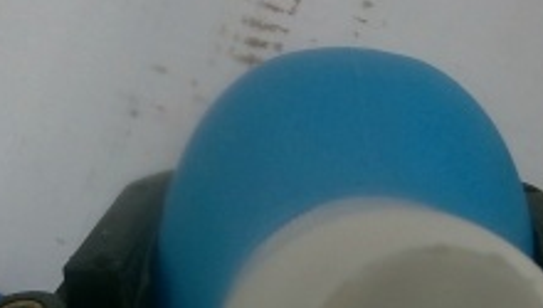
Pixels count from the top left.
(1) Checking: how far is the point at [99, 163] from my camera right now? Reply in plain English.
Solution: The depth of the point at [99, 163] is 33.7 cm.
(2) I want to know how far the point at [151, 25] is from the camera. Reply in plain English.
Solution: Along the camera's viewing axis, the point at [151, 25] is 33.3 cm out.
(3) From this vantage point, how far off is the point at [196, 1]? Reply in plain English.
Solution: Seen from the camera, the point at [196, 1] lies at a depth of 33.2 cm.
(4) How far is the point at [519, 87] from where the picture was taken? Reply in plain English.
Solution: Along the camera's viewing axis, the point at [519, 87] is 32.9 cm out.
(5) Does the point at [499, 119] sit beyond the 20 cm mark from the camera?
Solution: Yes
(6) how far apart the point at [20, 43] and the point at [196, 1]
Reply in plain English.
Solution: The segment joining the point at [20, 43] and the point at [196, 1] has a length of 11.3 cm.
